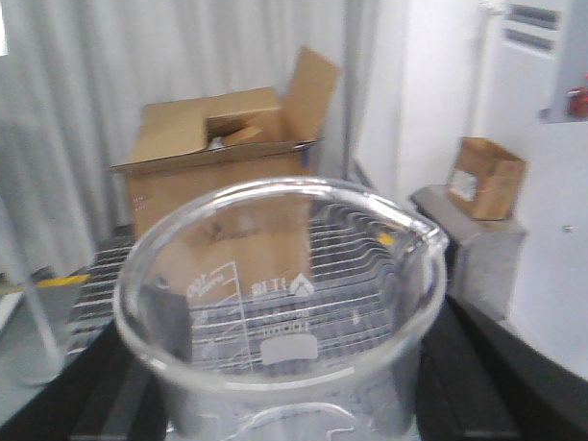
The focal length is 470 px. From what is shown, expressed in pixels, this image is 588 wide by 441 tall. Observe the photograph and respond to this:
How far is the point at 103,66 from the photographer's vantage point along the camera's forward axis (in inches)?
67.47

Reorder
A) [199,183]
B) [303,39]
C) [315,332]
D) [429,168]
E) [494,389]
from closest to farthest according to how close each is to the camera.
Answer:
[494,389] < [315,332] < [199,183] < [303,39] < [429,168]

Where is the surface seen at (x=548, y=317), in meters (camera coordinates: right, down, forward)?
(0.753, 0.287, 1.436)

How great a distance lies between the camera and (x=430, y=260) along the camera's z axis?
4.12 inches

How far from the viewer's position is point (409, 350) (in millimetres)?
88

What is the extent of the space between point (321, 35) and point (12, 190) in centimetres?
131.7

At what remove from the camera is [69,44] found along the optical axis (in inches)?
64.28

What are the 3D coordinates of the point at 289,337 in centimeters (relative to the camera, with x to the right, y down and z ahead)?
(-0.1, 3.8, 15.5)

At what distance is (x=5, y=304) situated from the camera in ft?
6.060

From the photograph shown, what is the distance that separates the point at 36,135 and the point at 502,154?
5.274 feet

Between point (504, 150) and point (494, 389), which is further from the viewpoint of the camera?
point (504, 150)

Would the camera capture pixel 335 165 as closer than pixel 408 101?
No

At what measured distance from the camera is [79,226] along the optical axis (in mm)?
1889

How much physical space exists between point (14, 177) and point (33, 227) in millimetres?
220

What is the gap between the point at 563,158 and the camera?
1278mm

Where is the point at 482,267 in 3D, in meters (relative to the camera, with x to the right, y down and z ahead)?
(0.601, 0.149, 1.531)

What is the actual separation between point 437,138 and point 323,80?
2.404 feet

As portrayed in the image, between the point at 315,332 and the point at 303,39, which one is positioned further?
the point at 303,39

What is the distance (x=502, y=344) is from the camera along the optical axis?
0.085 meters

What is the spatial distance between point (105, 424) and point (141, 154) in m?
1.334

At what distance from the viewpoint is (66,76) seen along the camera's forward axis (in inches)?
65.87

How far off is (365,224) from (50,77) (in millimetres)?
1820

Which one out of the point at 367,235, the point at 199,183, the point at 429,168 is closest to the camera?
the point at 367,235
